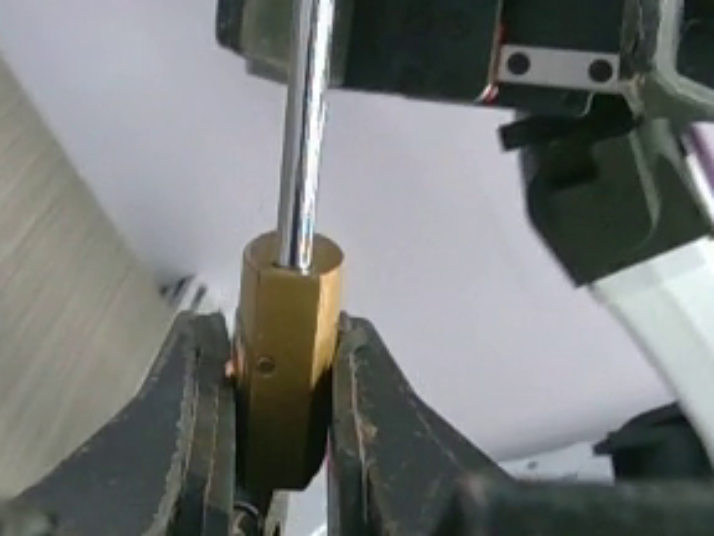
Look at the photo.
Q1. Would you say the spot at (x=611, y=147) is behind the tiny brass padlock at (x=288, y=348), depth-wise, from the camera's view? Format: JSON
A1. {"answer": true}

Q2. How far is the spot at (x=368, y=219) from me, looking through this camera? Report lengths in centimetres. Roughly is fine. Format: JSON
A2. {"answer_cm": 83}

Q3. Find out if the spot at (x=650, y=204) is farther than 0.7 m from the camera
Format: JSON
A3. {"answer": false}

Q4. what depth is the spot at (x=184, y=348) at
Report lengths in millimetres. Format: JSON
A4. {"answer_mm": 125}

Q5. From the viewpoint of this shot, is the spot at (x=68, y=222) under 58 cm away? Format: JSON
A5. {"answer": false}

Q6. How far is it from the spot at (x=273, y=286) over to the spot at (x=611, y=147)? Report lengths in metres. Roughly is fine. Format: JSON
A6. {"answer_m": 0.25}

